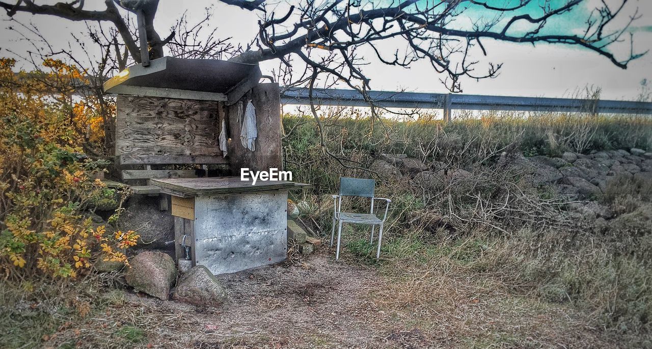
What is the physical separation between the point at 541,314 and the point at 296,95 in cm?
626

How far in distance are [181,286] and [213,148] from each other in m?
2.74

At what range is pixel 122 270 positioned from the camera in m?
4.28

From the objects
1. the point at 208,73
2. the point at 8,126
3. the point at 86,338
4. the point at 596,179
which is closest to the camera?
the point at 86,338

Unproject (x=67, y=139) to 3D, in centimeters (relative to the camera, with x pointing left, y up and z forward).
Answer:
(251, 34, 394)

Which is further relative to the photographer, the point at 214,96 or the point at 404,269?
the point at 214,96

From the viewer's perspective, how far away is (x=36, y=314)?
126 inches

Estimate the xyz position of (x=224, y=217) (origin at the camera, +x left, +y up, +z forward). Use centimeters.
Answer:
(121, -52, 487)

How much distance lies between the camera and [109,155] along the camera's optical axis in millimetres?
6039

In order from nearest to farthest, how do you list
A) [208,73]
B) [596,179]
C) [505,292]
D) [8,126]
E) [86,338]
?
[86,338], [8,126], [505,292], [208,73], [596,179]

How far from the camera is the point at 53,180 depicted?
391 cm

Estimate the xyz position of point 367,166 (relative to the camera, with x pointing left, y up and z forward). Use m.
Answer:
(-0.79, 0.15, 7.80)

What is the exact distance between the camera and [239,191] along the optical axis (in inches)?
188

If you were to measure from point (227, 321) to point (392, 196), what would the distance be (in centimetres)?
390

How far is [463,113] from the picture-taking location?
371 inches

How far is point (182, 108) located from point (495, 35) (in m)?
4.57

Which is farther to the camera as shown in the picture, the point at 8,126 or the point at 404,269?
the point at 404,269

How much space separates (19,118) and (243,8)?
10.1 ft

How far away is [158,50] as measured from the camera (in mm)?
6145

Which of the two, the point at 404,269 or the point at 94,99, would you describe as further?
the point at 94,99

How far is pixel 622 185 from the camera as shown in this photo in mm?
5277

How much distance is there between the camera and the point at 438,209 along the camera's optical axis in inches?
259

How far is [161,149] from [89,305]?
2.88 metres
